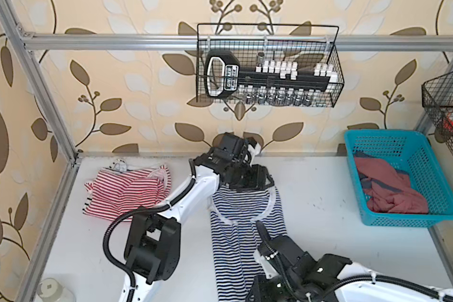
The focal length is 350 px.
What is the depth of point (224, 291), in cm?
91.2
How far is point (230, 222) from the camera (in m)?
1.045
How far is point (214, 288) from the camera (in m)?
0.928
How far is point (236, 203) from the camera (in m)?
1.098
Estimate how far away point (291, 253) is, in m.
0.661
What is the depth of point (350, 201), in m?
1.108
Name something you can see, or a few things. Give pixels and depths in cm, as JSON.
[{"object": "teal plastic laundry basket", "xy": [401, 181], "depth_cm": 113.3}, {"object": "pink red garment", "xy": [381, 198], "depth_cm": 105.8}]
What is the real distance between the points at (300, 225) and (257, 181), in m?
0.239
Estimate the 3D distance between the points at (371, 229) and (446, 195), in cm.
22.4
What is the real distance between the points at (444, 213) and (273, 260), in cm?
64.1
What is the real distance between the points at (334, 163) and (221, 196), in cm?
41.9
